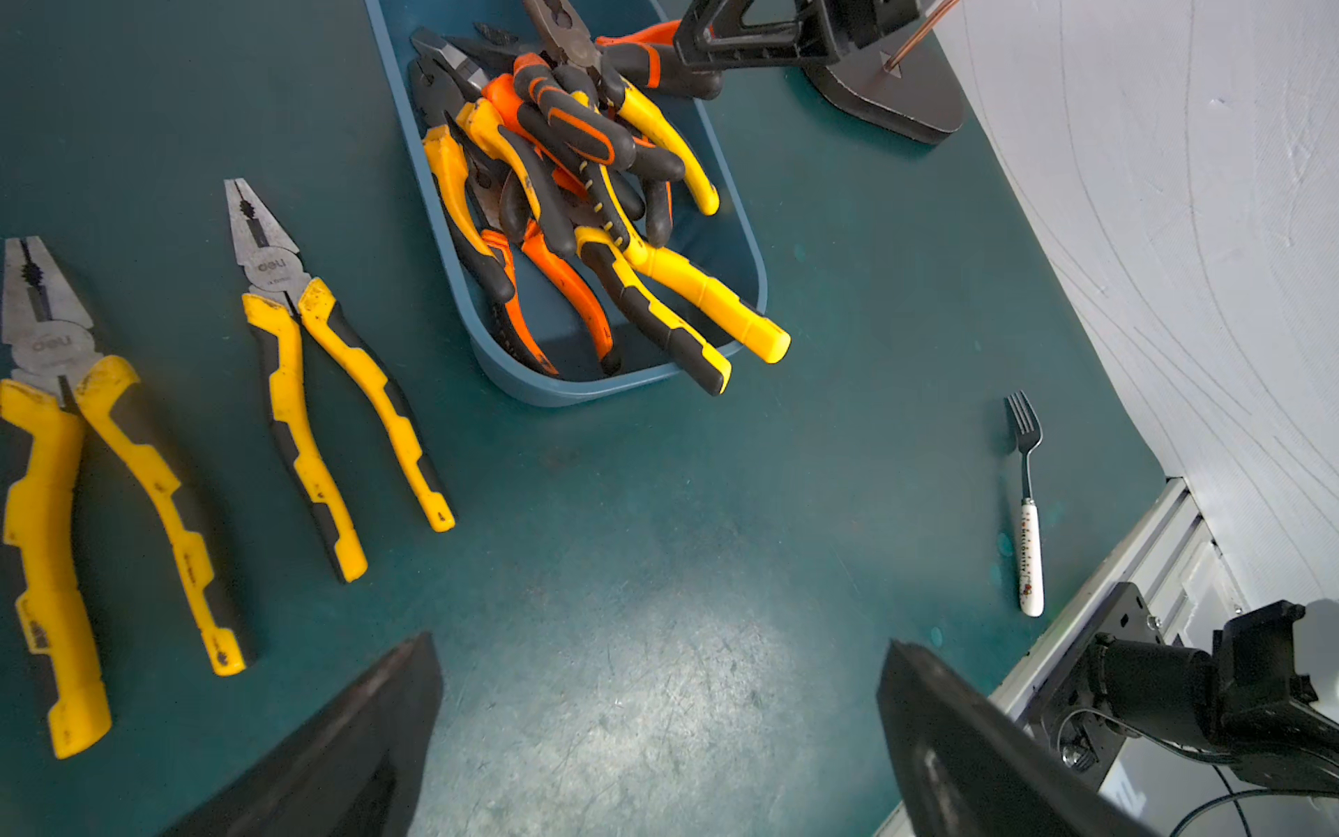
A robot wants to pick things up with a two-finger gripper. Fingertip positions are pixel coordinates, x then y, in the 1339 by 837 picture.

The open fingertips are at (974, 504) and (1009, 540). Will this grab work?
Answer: No

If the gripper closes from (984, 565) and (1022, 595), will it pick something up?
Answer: No

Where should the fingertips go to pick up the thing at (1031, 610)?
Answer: [[997, 466], [1036, 485]]

